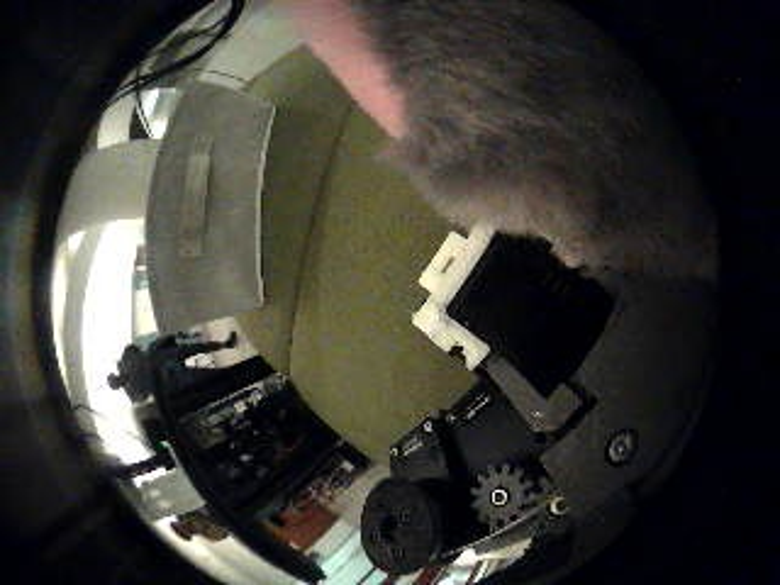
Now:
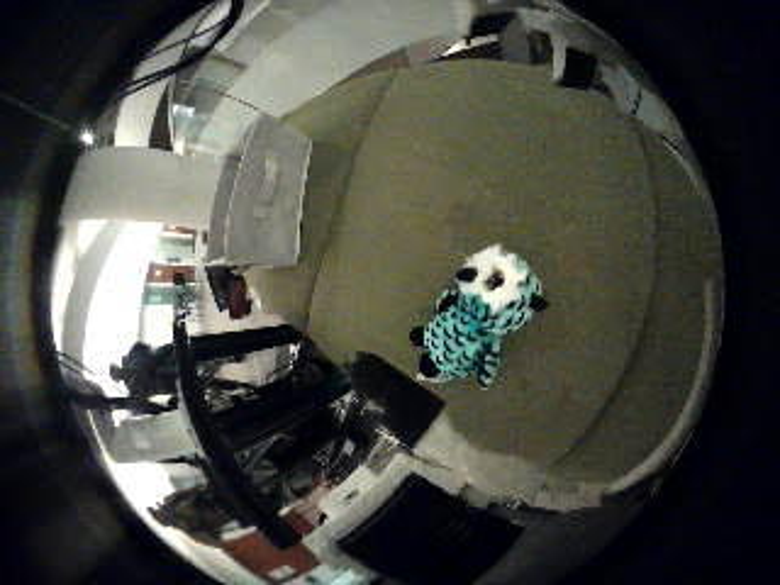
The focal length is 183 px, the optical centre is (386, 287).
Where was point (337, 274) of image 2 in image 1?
[320, 340]
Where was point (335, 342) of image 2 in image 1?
[327, 409]
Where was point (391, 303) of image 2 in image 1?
[404, 406]
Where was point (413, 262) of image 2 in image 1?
[448, 370]
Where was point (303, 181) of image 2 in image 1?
[260, 172]
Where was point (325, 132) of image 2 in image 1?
[297, 90]
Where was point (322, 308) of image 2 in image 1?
[306, 370]
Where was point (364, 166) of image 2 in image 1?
[359, 152]
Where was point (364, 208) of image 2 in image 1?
[359, 244]
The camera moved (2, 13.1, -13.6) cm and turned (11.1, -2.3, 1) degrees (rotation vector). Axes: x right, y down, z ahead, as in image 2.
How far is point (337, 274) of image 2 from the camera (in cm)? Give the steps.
Match in image 1: (320, 340)
Lens distortion: small
Corrected for the turn = (320, 340) rotated by (-11.1, 2.3, -1) degrees = (325, 381)
Shift in y = 381 − 274 = 107 px
Pixels from centre = 381 − 287 = 94 px
Depth = (focal length × move down − pixels from centre × move ahead) / shift = (183 × 13.1 − 94 × (-13.6)) / 107 = (2397.3 − (-1278.4)) / 107 = 3675.7 / 107 = 34.4 cm
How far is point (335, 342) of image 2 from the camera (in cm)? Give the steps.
Match in image 1: (327, 409)
Lens distortion: too large to triangulate
Estimated depth ≈ 34.9 cm
